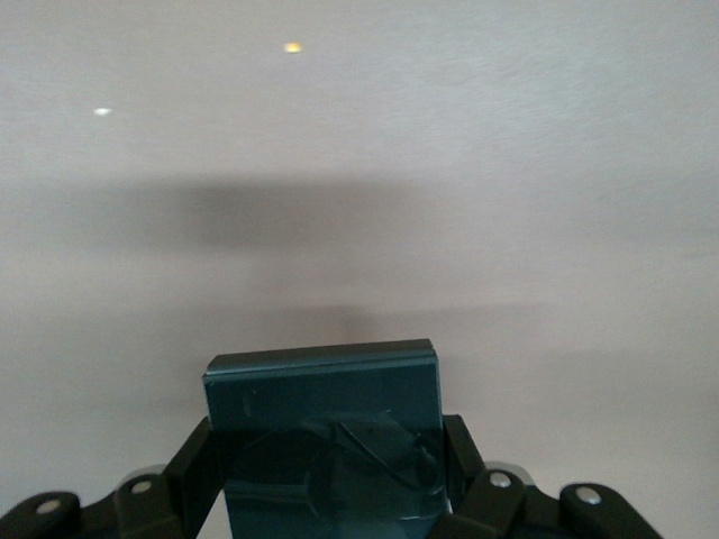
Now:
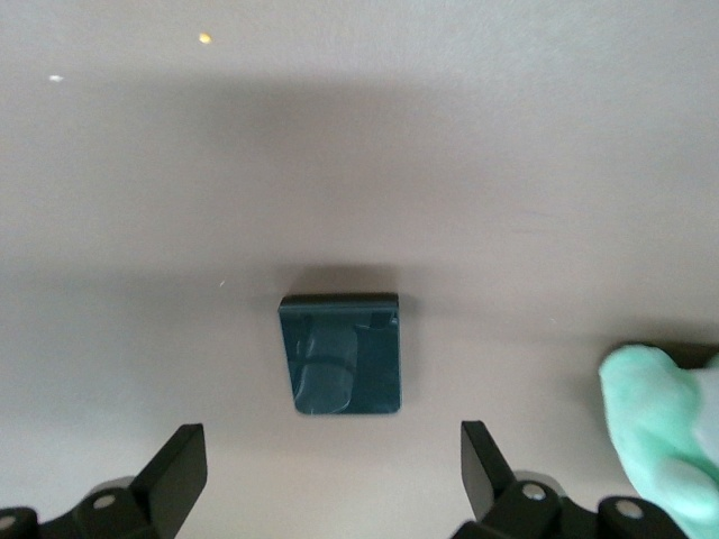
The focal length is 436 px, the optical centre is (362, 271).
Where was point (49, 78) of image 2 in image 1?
[88, 114]
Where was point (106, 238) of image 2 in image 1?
[147, 313]
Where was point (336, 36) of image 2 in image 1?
[450, 36]
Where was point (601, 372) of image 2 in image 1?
out of view
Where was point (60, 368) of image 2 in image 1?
hidden
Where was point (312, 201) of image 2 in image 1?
[419, 242]
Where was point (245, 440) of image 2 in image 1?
out of view
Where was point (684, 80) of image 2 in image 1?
out of view
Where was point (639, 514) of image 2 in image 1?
on the gripper
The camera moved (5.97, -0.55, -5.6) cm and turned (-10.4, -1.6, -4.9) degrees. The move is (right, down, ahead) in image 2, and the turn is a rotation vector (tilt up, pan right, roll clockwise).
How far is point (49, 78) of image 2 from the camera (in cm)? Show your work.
Match in image 1: (88, 114)
Lens distortion: small
With the camera's turn undone = (88, 114) rotated by (10.4, 1.6, 4.9) degrees = (99, -4)
Parallax in y = -4 - 78 = -82 px
Pixels from centre = -4 - 271 = -275 px
Depth = (focal length · move down - pixels from centre · move ahead) / parallax = (436 · (-0.55) - (-275) · (-5.6)) / (-82) = (-239.8 - 1540) / (-82) = -1779.8 / (-82) = 21.7 cm
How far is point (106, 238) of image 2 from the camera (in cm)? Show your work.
Match in image 1: (147, 313)
Lens distortion: small
With the camera's turn undone = (147, 313) rotated by (10.4, 1.6, 4.9) degrees = (162, 216)
Parallax in x = 162 - 106 = 56 px
Pixels from centre = 162 - 362 = -200 px
Depth = (focal length · move right - pixels from centre · move ahead) / parallax = (436 · 5.97 - (-200) · (-5.6)) / 56 = (2602.92 - 1120) / 56 = 1482.92 / 56 = 26.5 cm
